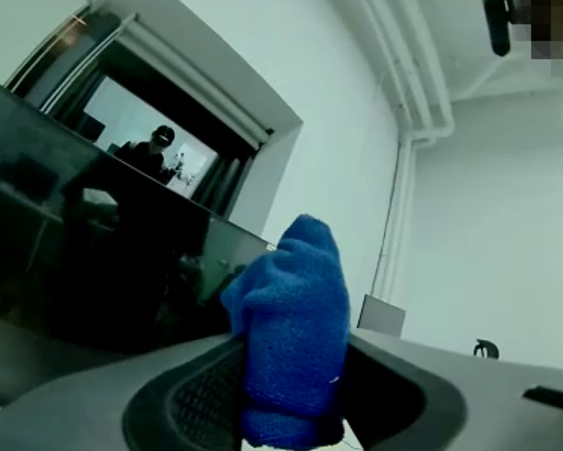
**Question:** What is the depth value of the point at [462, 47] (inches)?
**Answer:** 55.3 in

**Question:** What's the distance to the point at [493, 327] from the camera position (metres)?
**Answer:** 1.116 m

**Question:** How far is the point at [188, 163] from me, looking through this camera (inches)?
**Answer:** 33.5 in

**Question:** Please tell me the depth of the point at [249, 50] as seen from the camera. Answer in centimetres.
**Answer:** 66.4 cm

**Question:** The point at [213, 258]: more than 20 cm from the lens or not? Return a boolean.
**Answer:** true

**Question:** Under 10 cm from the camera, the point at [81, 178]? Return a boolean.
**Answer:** false

